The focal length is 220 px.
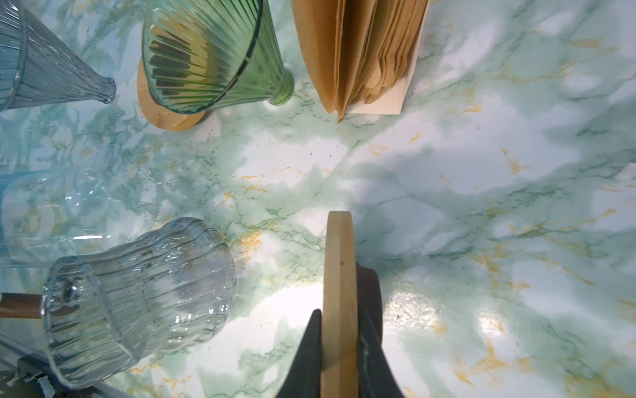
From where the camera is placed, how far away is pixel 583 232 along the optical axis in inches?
4.91

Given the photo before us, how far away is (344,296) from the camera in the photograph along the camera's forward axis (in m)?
0.080

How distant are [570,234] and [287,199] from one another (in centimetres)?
18.9

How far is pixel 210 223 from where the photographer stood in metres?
0.226

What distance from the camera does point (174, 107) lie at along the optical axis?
0.433 feet

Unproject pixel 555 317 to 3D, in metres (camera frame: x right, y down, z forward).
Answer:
(0.127, 0.068, 0.128)

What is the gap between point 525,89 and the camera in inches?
5.31

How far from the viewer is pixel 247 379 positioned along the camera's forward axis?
0.677ft

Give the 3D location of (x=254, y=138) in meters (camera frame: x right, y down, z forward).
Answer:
(-0.076, -0.048, 0.207)

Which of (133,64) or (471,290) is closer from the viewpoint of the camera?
(471,290)

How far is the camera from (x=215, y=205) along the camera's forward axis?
223mm

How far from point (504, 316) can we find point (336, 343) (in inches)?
4.94

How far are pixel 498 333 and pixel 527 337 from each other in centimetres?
1.5

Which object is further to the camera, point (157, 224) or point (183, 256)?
point (157, 224)

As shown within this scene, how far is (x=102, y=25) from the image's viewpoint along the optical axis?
30.1 centimetres

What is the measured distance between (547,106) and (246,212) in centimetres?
23.2

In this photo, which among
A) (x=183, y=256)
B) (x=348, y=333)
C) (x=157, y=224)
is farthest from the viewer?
(x=157, y=224)

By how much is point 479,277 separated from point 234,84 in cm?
17.9

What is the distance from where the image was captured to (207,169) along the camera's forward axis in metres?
0.229

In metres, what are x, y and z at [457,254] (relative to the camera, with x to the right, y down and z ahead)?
(0.080, 0.038, 0.147)

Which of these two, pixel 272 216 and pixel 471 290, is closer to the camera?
pixel 471 290

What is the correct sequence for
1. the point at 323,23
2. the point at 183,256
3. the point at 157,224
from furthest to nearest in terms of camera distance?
the point at 157,224 > the point at 183,256 > the point at 323,23

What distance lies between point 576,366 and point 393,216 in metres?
0.127
